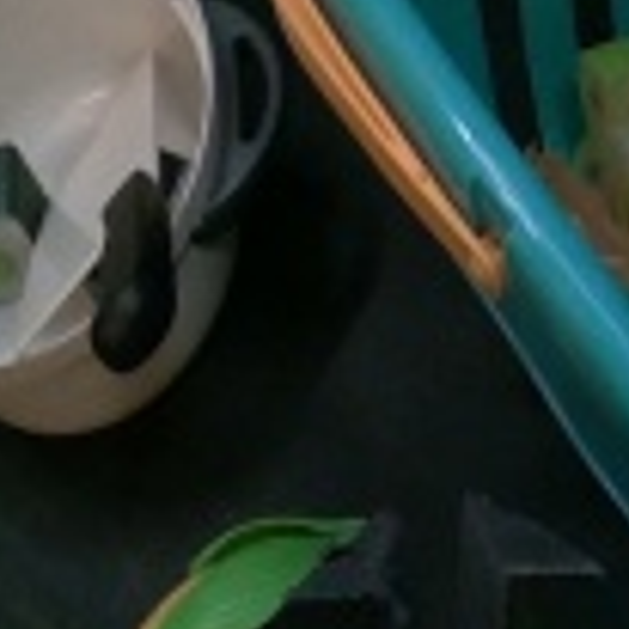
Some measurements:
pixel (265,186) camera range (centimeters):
32.7
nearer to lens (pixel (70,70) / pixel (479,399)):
pixel (479,399)
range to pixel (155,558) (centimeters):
28.7
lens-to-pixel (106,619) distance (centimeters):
28.3
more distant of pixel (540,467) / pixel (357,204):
pixel (357,204)
